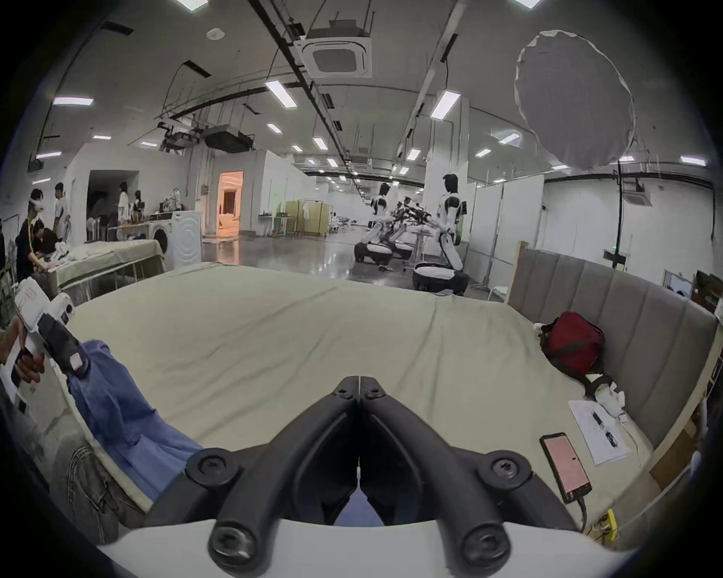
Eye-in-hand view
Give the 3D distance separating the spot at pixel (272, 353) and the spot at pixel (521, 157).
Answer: 911.2 cm
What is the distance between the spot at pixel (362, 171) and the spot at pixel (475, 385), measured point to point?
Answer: 851.5 cm
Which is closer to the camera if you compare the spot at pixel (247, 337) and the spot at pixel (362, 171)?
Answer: the spot at pixel (247, 337)
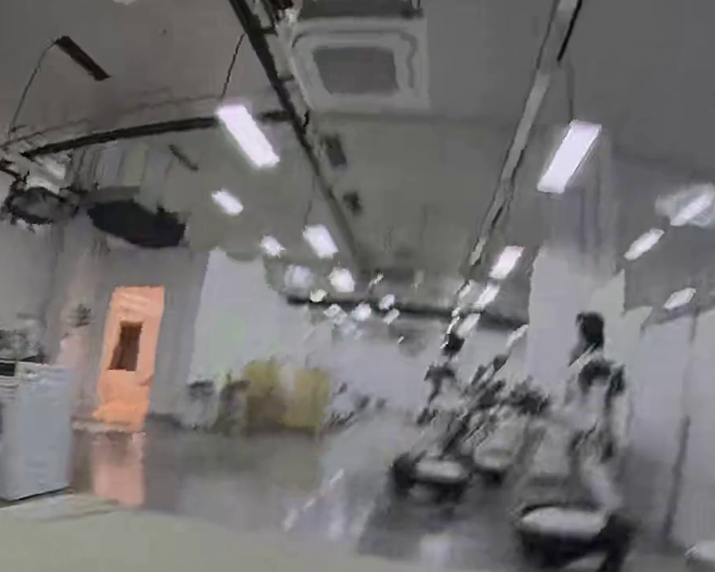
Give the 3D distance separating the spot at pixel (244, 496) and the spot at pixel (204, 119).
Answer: 413.7 cm
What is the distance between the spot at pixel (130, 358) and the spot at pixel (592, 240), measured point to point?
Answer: 770.6 cm
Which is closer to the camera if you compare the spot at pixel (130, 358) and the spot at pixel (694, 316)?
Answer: the spot at pixel (694, 316)
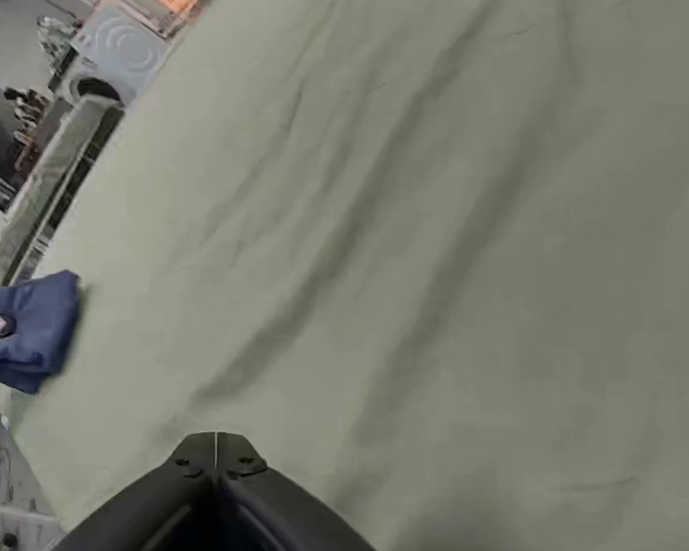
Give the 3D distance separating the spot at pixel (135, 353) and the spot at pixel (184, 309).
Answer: 6.8 cm
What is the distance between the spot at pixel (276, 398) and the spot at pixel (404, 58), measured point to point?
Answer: 22.3 cm
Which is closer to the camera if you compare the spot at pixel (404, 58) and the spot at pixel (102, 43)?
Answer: the spot at pixel (404, 58)
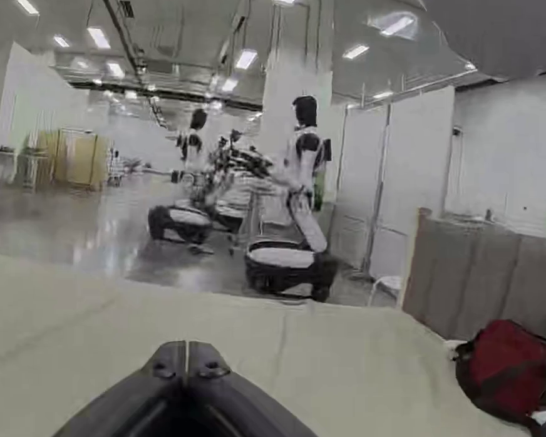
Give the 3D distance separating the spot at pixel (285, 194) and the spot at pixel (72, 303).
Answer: 214.8 cm
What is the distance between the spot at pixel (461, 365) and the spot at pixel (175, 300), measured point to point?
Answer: 80.6 cm
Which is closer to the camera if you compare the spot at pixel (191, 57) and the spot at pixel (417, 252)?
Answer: the spot at pixel (417, 252)
